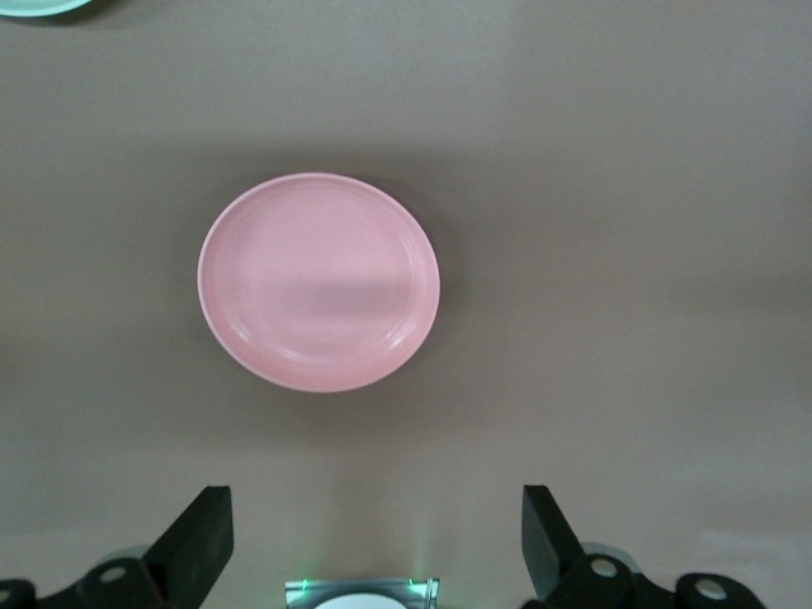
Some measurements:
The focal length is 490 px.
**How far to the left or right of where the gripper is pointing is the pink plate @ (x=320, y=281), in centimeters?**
left: 6.8

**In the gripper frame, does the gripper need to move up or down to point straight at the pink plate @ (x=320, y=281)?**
up

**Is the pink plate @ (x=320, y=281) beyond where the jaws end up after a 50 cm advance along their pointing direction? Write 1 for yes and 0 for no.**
0

